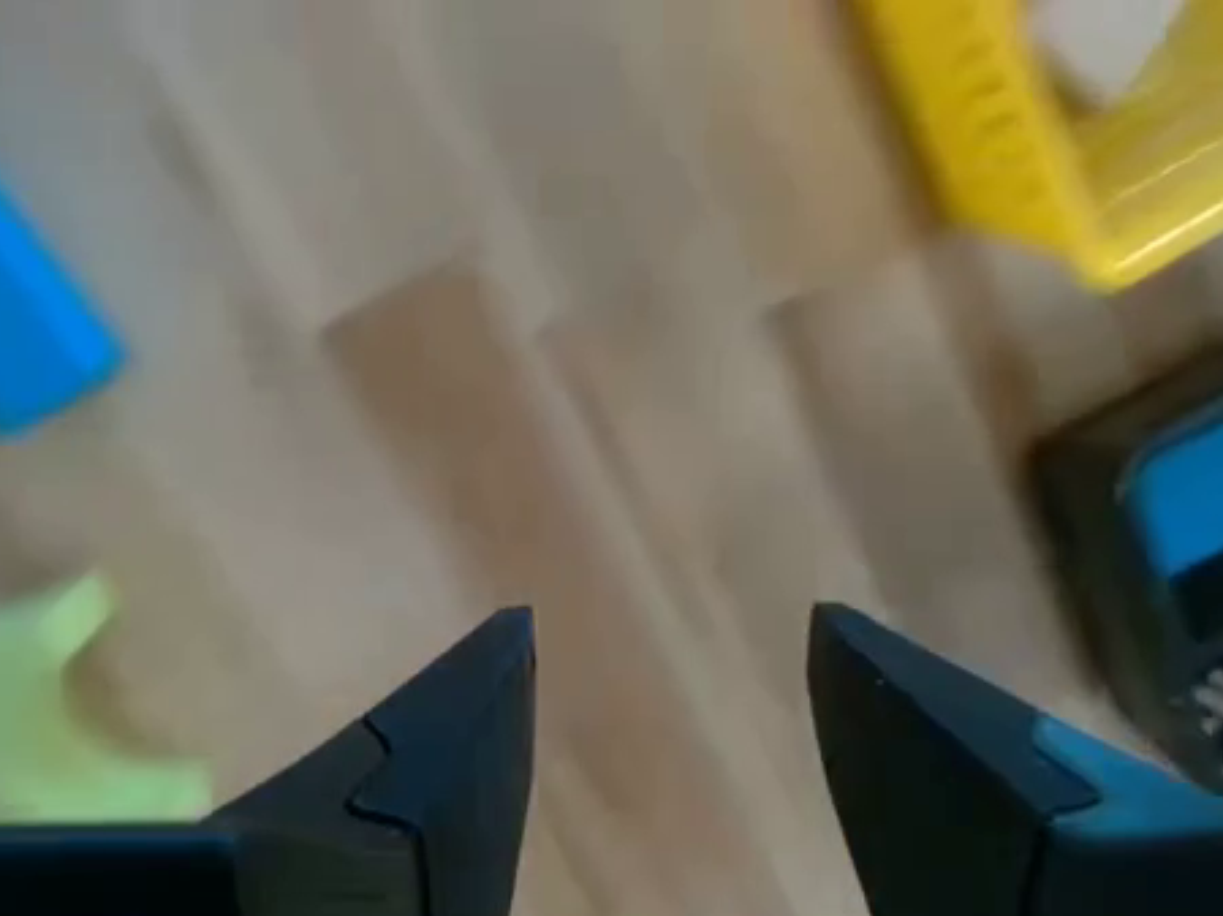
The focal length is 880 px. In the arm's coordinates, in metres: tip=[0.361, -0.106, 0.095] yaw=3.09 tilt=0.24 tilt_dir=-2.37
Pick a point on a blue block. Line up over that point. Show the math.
Blue block: at (1199, 504)
Where the gripper would land: (563, 489)
Error right in the picture ≈ 0.181 m
Error up in the picture ≈ -0.009 m
Picture right, in the arm's axes = (cos(yaw), sin(yaw)) = (cos(3.09), sin(3.09)) = (-0.999, 0.052)
Picture up, in the arm's axes = (-sin(yaw), cos(yaw)) = (-0.052, -0.999)
Move = error right * picture right + error up * picture up = 0.181 * (-0.999, 0.052) + (-0.009) * (-0.052, -0.999) = (-0.180, 0.018) m
Target = tip + move = (0.361, -0.106) + (-0.180, 0.018) = (0.181, -0.088) m
Distance to move = sqrt((-0.180)^2 + 0.018^2) = 0.181 m
Lined up before the move (within 0.02 m)? 0.181 >= 0.02, so no
